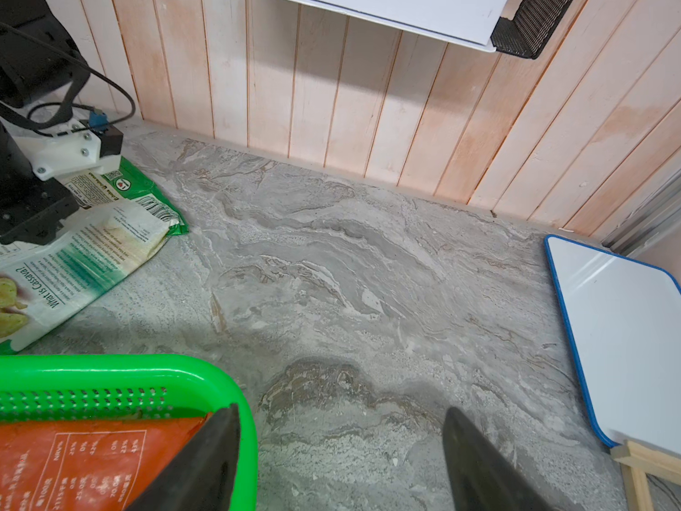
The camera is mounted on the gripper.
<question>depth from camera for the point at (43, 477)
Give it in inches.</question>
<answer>The depth is 7.7in.</answer>
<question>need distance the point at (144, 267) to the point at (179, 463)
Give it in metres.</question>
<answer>Best guess: 0.359m.</answer>
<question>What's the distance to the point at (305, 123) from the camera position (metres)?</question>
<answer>The depth is 0.522m.</answer>
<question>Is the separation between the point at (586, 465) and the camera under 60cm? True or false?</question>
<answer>True</answer>
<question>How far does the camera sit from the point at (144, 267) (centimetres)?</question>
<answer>The depth is 36.9cm.</answer>
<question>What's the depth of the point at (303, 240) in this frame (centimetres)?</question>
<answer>Approximately 43.8cm.</answer>
